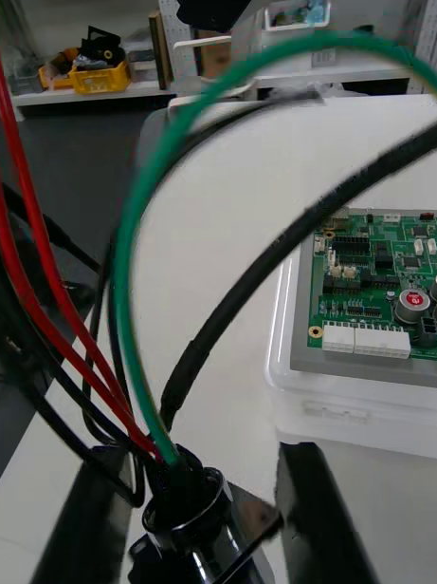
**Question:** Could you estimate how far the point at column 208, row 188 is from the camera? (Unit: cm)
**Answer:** Approximately 63.8 centimeters.

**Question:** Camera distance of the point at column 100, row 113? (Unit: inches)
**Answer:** Roughly 111.3 inches from the viewpoint.

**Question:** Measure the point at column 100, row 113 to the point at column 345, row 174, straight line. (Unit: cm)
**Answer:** approx 275.3 centimeters

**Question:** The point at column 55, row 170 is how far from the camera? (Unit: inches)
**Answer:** Depth: 92.7 inches.

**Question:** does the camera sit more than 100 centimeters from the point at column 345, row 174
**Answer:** no

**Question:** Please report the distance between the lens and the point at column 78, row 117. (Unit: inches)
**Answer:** It's 112.1 inches away.

